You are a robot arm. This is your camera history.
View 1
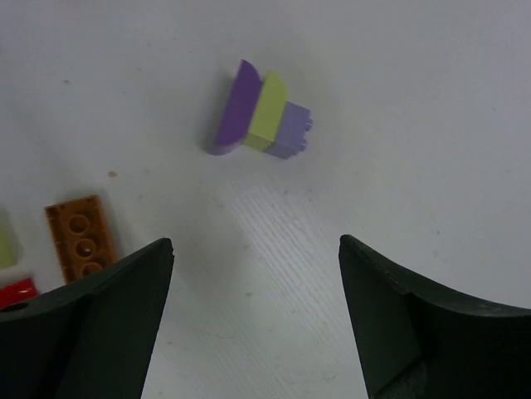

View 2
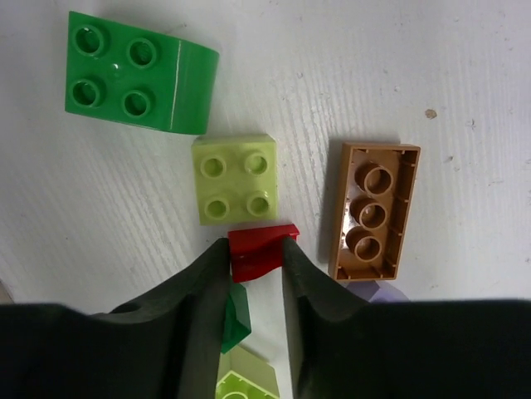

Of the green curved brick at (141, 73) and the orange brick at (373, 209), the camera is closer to the green curved brick.
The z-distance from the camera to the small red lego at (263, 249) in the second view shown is 14 centimeters.
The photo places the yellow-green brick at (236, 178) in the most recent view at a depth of 12 centimeters.
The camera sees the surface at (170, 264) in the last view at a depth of 15 centimeters.
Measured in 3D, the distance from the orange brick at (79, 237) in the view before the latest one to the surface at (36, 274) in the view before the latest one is 4 centimeters.
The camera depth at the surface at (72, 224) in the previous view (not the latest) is 21 centimeters.
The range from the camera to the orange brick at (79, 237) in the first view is 21 centimeters.
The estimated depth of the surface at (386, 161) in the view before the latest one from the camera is 28 centimeters.
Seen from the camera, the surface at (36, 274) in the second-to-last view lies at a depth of 21 centimeters.
